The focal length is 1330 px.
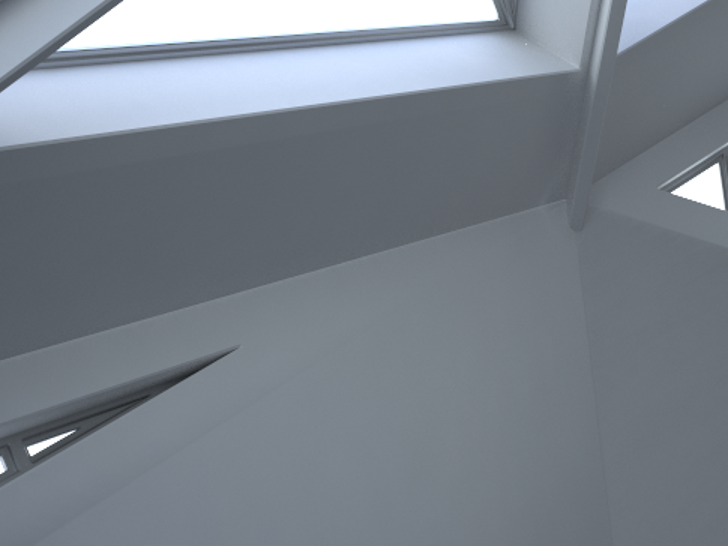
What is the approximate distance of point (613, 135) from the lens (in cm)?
1677

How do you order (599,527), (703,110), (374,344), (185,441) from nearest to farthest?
(185,441), (374,344), (599,527), (703,110)

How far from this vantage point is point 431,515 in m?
13.7

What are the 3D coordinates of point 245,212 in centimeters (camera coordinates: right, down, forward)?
(-103, -53, 1204)

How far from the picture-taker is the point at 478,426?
1461 centimetres

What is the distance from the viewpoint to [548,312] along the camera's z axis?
1618 cm

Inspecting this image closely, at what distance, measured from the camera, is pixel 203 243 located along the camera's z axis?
38.8 feet

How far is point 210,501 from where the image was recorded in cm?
1153

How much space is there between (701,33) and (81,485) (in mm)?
9756

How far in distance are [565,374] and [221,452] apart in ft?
19.0

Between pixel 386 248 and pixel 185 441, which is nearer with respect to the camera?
pixel 185 441

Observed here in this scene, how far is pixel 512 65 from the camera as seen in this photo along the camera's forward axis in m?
14.7

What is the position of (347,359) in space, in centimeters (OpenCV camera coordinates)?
(-16, 86, 1324)

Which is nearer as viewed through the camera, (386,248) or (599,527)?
(386,248)

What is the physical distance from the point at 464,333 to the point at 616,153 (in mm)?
3854

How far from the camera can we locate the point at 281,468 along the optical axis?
482 inches

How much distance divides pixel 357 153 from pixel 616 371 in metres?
5.55

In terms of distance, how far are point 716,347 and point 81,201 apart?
943 cm

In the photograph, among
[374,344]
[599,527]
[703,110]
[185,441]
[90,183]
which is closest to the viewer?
[90,183]

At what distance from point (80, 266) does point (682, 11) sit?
855cm

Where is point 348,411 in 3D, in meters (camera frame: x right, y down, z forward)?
(-0.14, 1.36, 13.08)

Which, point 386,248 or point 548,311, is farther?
point 548,311

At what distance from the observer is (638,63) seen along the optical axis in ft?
52.7
